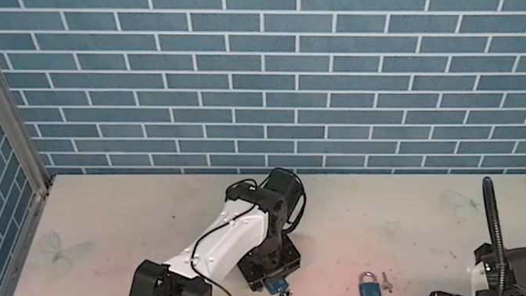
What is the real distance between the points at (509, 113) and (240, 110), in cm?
53.7
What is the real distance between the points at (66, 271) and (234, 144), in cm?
41.8
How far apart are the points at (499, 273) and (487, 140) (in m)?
0.59
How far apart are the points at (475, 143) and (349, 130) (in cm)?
27.0
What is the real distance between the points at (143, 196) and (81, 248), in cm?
17.2
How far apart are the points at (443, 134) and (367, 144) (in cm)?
15.6
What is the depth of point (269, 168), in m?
1.26
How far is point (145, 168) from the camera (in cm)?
125.5
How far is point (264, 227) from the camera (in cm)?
80.0
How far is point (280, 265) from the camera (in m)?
0.97
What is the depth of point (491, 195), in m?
0.72
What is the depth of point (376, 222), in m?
1.16
